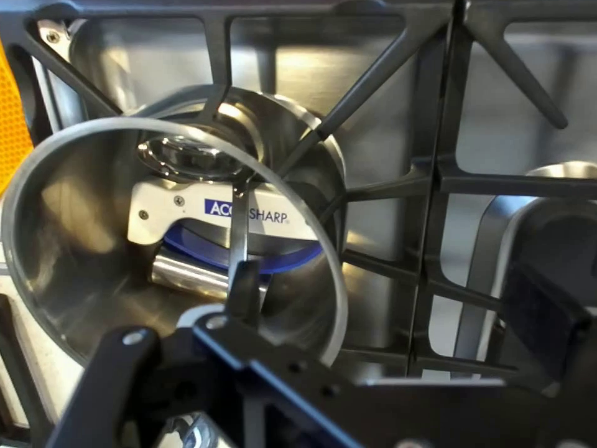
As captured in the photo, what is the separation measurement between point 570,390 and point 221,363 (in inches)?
2.78

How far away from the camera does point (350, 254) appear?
1.037 feet

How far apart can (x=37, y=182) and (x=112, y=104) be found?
10.3 cm

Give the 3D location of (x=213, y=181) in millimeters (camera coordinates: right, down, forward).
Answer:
(-52, -26, 278)

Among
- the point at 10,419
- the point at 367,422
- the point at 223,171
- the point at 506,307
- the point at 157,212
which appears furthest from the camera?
the point at 10,419

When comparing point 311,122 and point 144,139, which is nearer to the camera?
point 144,139

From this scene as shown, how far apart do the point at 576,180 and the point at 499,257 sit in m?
0.112

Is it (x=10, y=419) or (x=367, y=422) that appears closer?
(x=367, y=422)

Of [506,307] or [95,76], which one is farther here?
[95,76]

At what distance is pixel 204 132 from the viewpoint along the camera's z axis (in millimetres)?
178

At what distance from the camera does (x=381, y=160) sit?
35.7cm

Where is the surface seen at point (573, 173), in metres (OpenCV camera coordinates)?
(0.203, -0.037, 0.339)

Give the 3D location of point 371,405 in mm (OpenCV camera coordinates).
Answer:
(12, 31, 78)

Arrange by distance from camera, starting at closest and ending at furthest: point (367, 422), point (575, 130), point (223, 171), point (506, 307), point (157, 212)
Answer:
1. point (367, 422)
2. point (506, 307)
3. point (223, 171)
4. point (157, 212)
5. point (575, 130)

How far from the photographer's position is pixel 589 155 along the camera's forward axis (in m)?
0.334

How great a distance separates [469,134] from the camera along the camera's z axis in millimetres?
341

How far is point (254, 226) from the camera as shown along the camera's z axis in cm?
28.2

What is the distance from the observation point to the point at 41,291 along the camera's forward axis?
0.239m

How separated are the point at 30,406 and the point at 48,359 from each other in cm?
7.7

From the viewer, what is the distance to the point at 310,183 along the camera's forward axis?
251 mm

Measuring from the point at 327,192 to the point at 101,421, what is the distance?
200mm

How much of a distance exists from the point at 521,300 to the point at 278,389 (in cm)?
9.9

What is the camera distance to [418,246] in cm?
32.4
